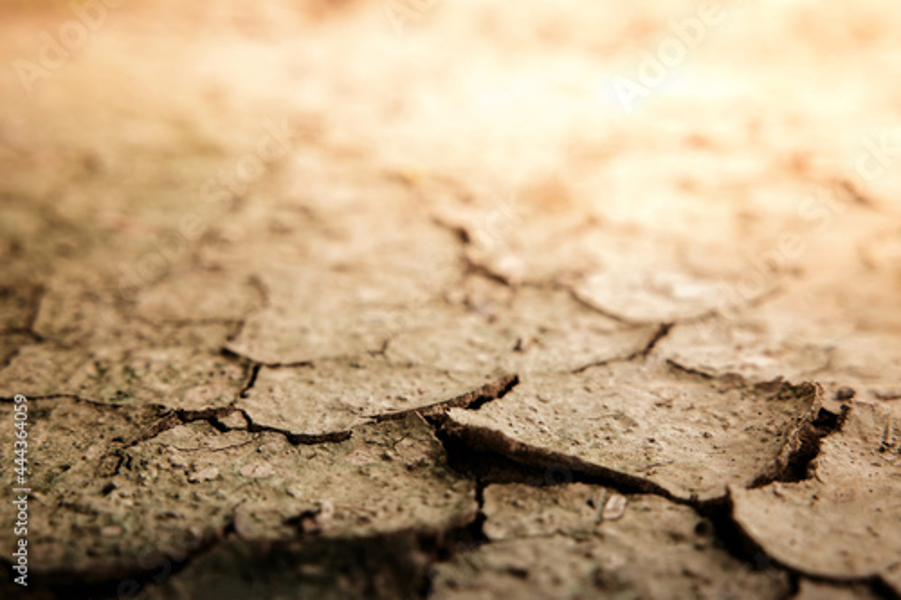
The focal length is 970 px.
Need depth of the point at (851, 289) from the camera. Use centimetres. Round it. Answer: ~35 centimetres.
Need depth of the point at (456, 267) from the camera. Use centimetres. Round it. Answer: ~37 centimetres.
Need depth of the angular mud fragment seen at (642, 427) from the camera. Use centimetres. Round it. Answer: ~27 centimetres.
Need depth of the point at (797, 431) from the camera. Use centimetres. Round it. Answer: ~26 centimetres.
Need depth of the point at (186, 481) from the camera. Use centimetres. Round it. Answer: ~25 centimetres.
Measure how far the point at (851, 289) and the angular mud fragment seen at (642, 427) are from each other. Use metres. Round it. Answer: ~0.13 metres.
